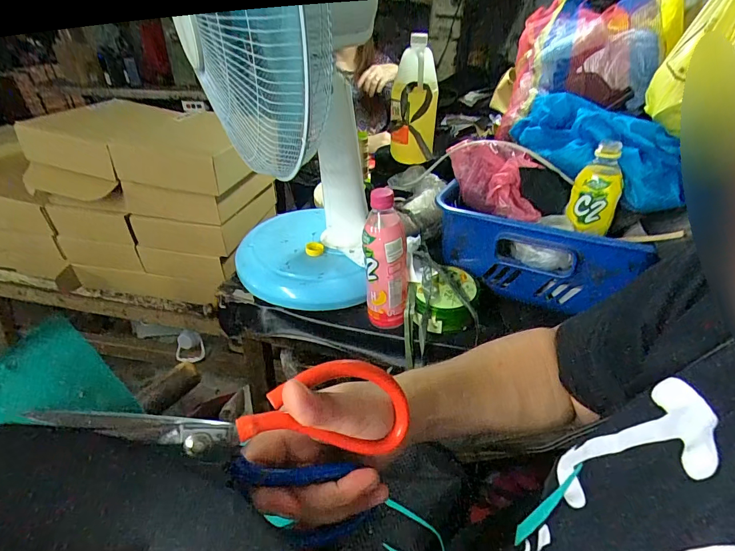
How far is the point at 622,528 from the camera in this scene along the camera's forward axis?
0.188 metres

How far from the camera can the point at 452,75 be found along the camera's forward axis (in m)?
1.660

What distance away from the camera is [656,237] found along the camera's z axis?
0.472 meters

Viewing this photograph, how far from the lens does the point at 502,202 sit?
56.2 centimetres

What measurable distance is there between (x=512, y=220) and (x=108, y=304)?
1.006 m

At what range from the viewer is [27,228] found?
944mm

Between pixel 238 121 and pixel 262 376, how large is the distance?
1.537ft

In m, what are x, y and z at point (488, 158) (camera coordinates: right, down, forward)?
(0.185, -0.178, 0.610)

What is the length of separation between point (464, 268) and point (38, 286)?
3.752 ft

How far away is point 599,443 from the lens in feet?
0.716

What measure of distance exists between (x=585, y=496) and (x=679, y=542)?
48 mm

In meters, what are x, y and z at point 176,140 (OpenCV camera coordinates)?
(-0.332, -0.233, 0.695)

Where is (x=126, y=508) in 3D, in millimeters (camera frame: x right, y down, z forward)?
(-104, 101, 174)

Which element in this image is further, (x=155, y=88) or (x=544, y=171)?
(x=155, y=88)

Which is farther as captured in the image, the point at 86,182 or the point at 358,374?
the point at 86,182

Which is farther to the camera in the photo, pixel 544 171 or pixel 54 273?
pixel 54 273

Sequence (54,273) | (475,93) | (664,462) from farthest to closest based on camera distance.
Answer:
(475,93) > (54,273) > (664,462)

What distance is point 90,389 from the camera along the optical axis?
0.185 m

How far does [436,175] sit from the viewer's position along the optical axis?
71.8 centimetres

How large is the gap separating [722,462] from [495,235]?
1.390 feet

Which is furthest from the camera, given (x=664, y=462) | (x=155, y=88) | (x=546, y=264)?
(x=155, y=88)

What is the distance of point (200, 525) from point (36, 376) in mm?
98

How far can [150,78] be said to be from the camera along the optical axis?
2150 mm
